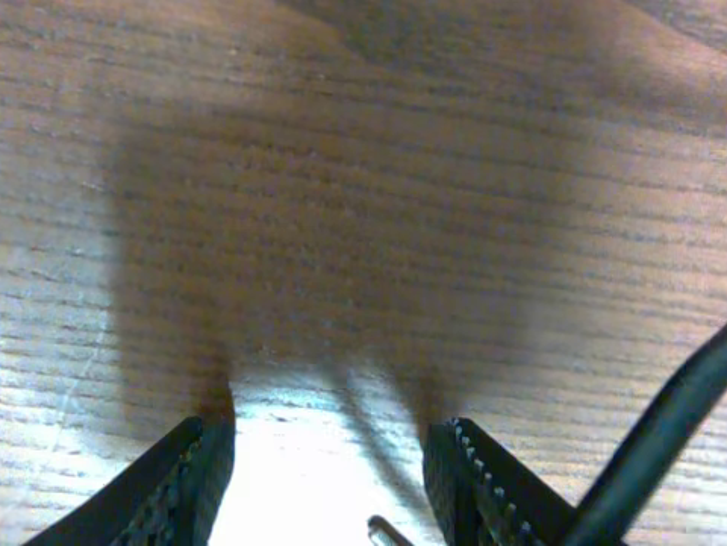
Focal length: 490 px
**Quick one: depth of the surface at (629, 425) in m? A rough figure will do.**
About 0.11m.

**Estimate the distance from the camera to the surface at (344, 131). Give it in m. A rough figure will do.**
About 0.08m.

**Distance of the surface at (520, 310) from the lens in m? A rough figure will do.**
About 0.10m.

